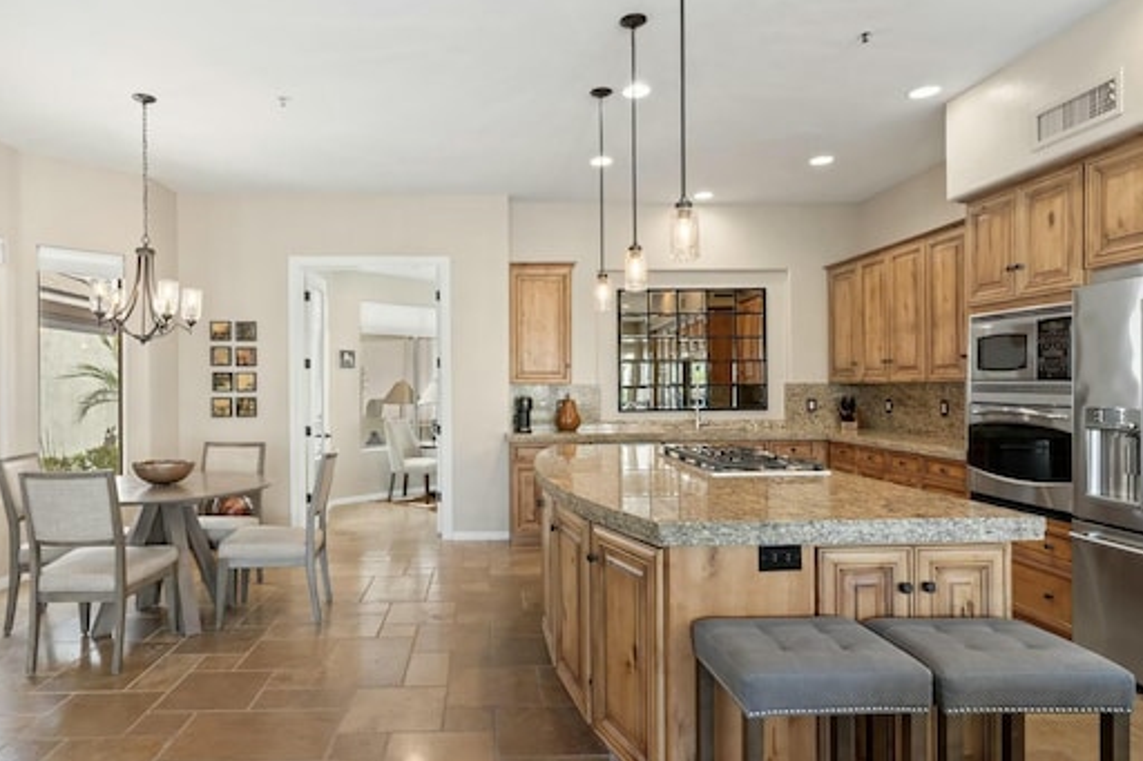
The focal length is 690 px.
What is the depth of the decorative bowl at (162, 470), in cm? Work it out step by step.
Edges: (132, 466), (194, 466)
Real span ≈ 34.4 cm
Apparent span = 194 - 132 = 62 px
Distance = focal length · real span / apparent span = 690 · 34.4 / 62 = 382.8 cm
